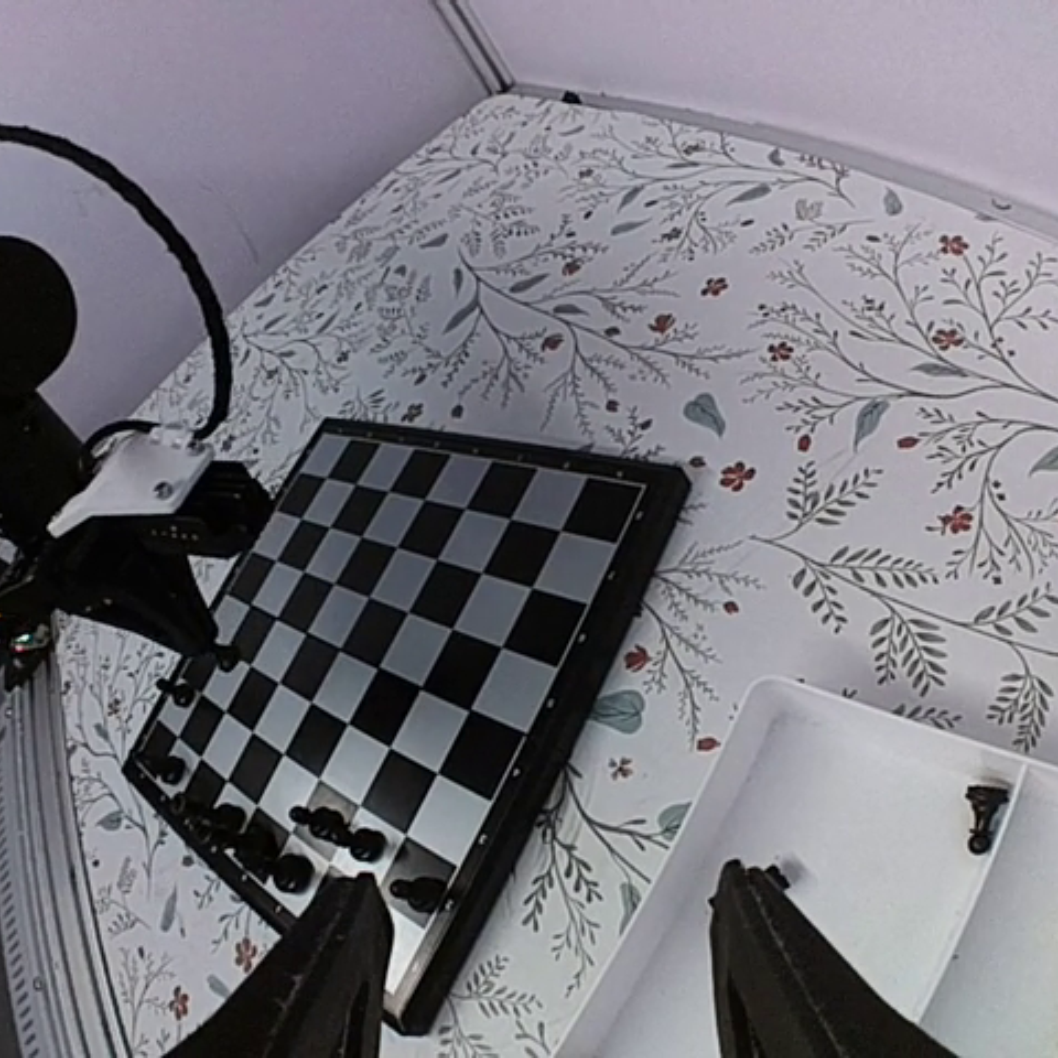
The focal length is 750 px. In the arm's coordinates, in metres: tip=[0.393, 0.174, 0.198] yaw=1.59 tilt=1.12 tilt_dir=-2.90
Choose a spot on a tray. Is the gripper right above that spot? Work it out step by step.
Tray: pixel (818, 836)
Spot straight below the gripper: (770, 947)
Offset right in the image ≈ 0.023 m
Offset up in the image ≈ 0.039 m
Image right, in the arm's axes = (cos(yaw), sin(yaw)) = (cos(1.59), sin(1.59)) = (-0.019, 1.000)
Image up, in the arm's axes = (-sin(yaw), cos(yaw)) = (-1.000, -0.019)
Move = offset right · image right + offset up · image up = 0.023 · (-0.019, 1.000) + 0.039 · (-1.000, -0.019) = (-0.039, 0.022) m
Target = tip + move = (0.393, 0.174) + (-0.039, 0.022) = (0.354, 0.196) m
Length of the move = √((-0.039)² + 0.022²) = 0.045 m
Lined up (within 0.02 m)? 0.045 ≥ 0.02, so no
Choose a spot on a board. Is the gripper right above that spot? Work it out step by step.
Board: pixel (466, 571)
Spot straight below the gripper: (770, 947)
Offset right in the image ≈ -0.121 m
Offset up in the image ≈ 0.189 m
Image right, in the arm's axes = (cos(yaw), sin(yaw)) = (cos(1.59), sin(1.59)) = (-0.019, 1.000)
Image up, in the arm's axes = (-sin(yaw), cos(yaw)) = (-1.000, -0.019)
Move = offset right · image right + offset up · image up = -0.121 · (-0.019, 1.000) + 0.189 · (-1.000, -0.019) = (-0.187, -0.125) m
Target = tip + move = (0.393, 0.174) + (-0.187, -0.125) = (0.206, 0.049) m
Length of the move = √((-0.187)² + (-0.125)²) = 0.225 m
Lined up (within 0.02 m)? 0.225 ≥ 0.02, so no
